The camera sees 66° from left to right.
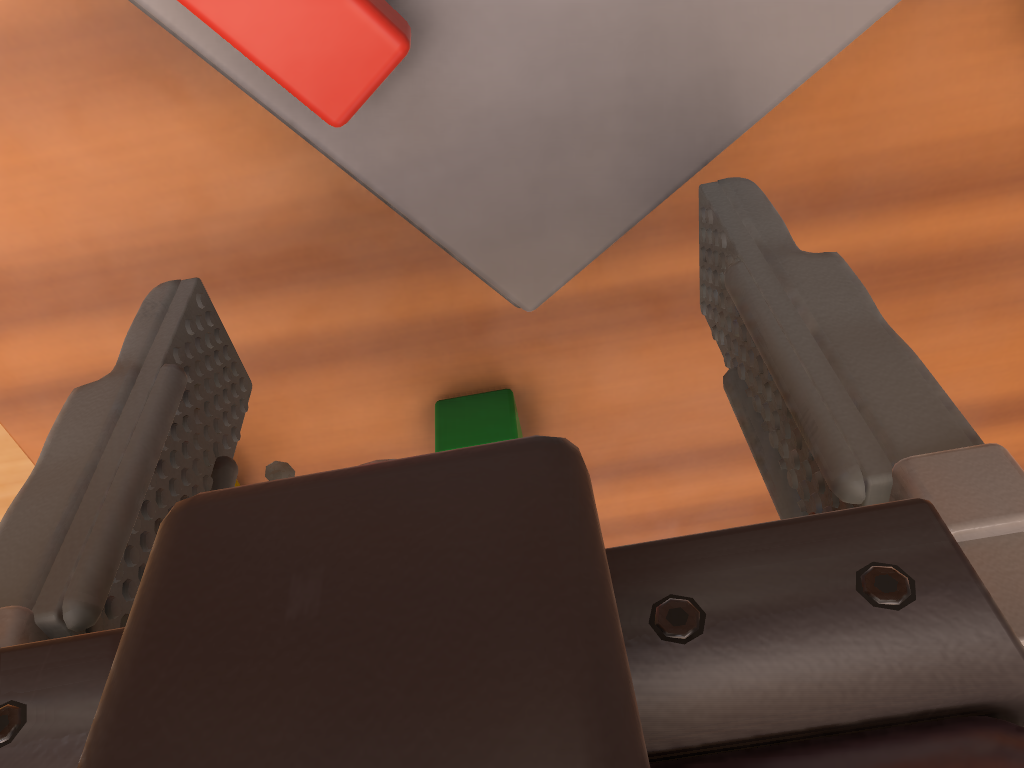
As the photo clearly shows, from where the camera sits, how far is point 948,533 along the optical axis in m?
0.07

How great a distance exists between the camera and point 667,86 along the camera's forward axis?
0.13 meters

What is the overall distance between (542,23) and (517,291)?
0.05 m

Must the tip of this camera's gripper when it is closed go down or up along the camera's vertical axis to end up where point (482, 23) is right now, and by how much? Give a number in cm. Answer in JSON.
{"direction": "up", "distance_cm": 3.9}

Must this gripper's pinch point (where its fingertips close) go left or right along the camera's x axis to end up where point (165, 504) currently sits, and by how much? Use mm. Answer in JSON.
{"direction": "left", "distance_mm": 43}

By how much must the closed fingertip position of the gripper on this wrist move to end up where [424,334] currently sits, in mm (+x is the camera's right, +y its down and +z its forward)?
(-16, 3, 84)

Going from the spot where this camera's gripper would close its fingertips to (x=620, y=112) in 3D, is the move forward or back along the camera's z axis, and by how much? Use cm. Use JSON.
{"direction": "back", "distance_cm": 2.0}

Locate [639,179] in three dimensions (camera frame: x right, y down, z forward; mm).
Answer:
(23, -37, 145)

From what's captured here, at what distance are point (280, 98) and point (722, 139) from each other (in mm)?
76

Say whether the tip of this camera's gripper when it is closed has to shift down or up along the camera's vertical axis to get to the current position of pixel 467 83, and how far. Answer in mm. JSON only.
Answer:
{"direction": "up", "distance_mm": 31}

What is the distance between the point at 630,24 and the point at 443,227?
4.8 centimetres

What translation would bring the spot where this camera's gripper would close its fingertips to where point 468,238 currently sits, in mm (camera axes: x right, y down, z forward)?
(2, -9, -7)

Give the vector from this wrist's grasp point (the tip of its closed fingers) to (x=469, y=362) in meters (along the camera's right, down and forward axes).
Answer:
(-0.003, 0.012, 0.093)

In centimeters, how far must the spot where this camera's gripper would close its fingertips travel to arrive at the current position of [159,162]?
9.7

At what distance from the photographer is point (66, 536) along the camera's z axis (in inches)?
4.03

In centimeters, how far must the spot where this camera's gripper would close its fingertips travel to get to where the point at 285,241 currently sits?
8.2

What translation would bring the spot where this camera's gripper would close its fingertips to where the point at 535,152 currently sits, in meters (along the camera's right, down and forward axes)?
(0.014, -0.022, -0.017)

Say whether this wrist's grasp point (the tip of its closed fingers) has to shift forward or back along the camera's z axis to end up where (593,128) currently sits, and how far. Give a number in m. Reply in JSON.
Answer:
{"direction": "back", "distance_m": 0.019}

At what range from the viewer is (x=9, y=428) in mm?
253

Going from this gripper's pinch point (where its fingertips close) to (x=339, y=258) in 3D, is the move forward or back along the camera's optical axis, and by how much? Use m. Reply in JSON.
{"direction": "forward", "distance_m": 0.065}
